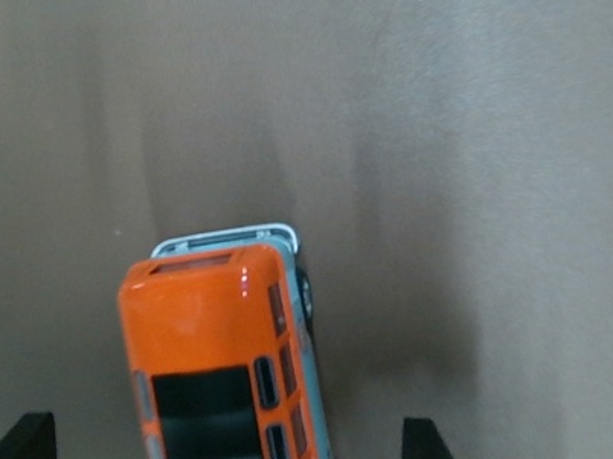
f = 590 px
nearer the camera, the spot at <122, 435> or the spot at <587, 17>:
the spot at <587, 17>
